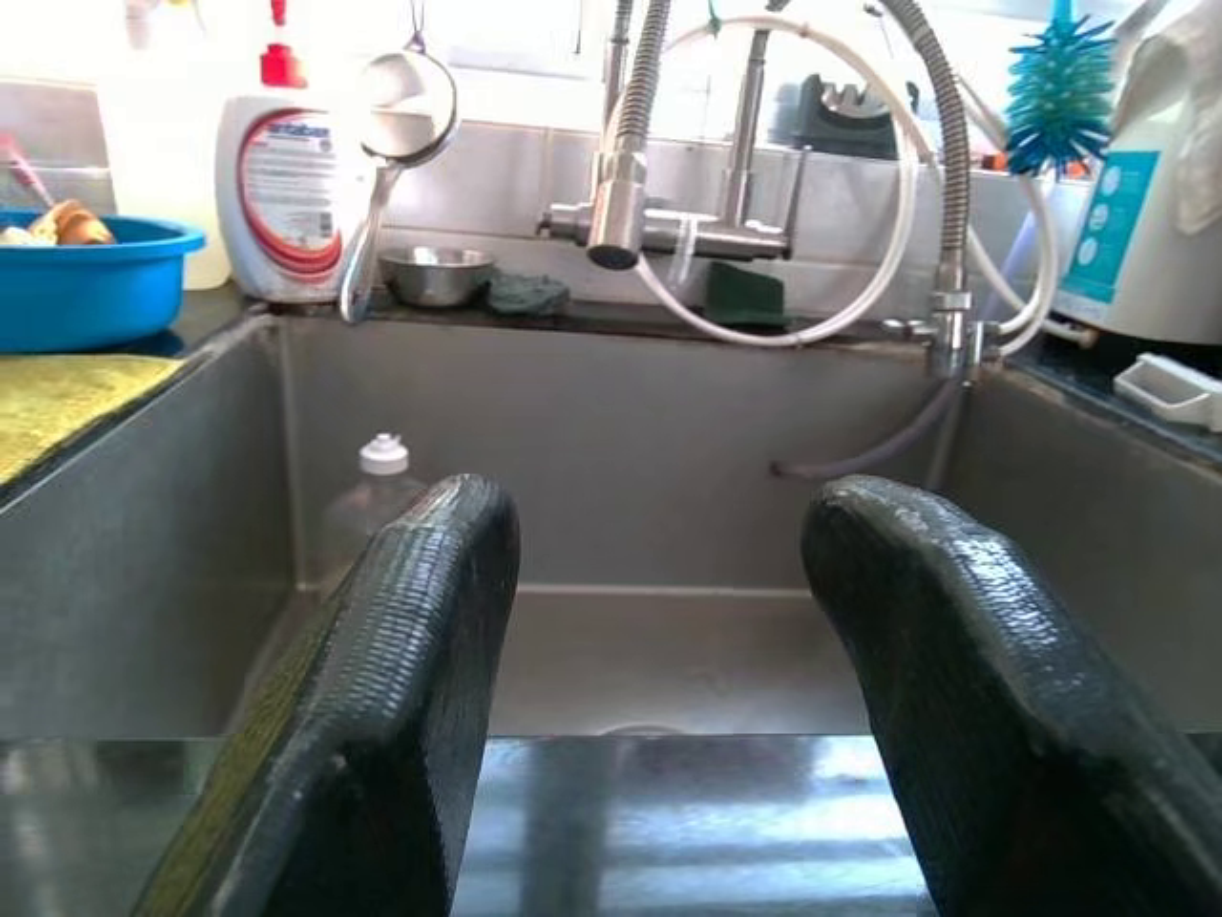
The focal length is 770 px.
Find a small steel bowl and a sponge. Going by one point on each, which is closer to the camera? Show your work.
Small steel bowl: at (440, 277), depth ≈ 53.1 cm
Sponge: at (745, 297), depth ≈ 59.0 cm
Depths: 53.1 < 59.0
Closer to the camera: small steel bowl
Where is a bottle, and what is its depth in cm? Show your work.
Pixel: (291, 167)
Edges: (292, 48), (292, 302)
Size in pixels = 302 - 48 = 254 px
Physical size ≈ 16.1 cm
Distance from the camera = focal length · physical size / size in pixels = 770 · 16.1 / 254 = 48.8 cm
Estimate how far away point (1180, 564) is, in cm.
39.8
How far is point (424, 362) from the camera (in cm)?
54.5
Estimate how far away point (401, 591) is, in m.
0.067
